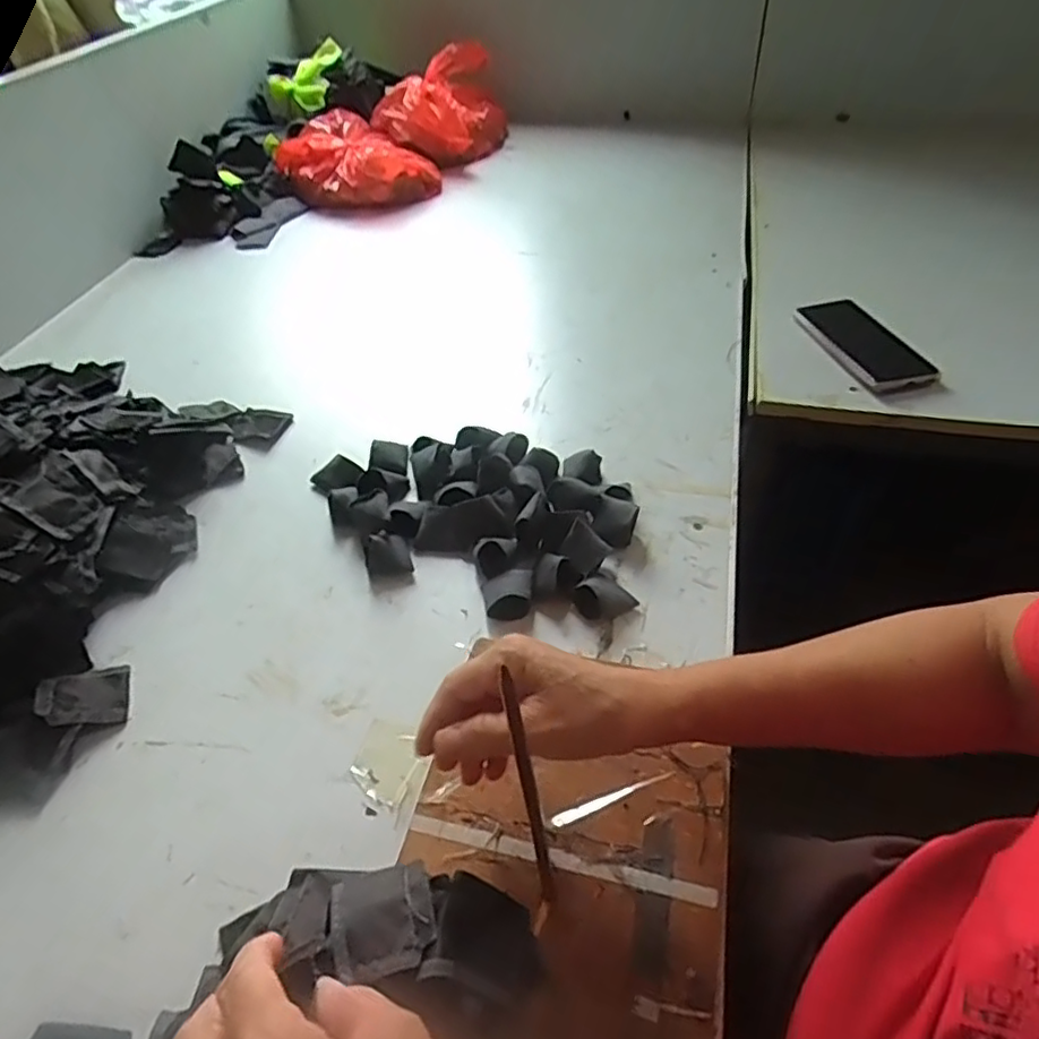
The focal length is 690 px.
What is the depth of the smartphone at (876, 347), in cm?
73.0
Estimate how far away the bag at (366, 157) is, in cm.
109.5
